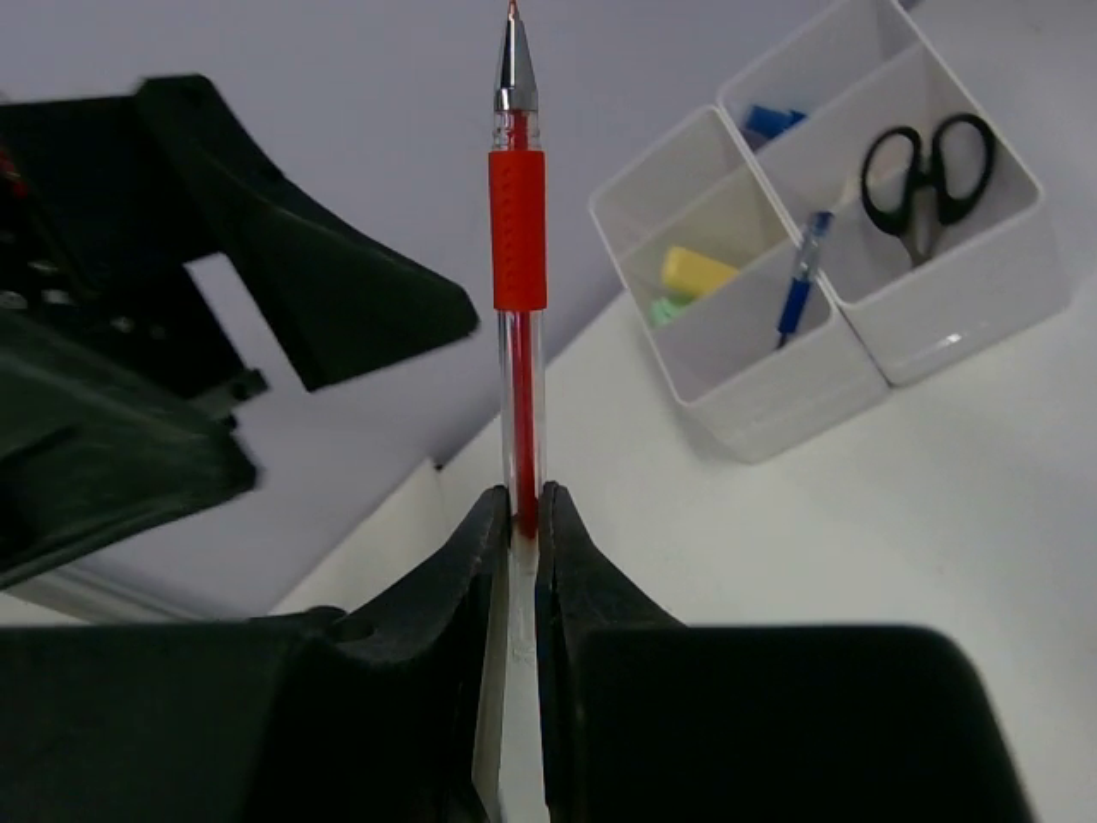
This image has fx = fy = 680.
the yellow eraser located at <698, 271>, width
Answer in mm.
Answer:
23 mm
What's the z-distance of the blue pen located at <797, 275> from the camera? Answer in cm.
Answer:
33.5 cm
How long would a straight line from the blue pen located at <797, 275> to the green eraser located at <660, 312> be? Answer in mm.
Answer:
83 mm
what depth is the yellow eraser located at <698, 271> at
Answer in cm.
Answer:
37.4 cm
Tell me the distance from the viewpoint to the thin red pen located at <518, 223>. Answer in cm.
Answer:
12.7 cm
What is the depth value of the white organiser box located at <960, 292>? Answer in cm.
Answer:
31.6 cm
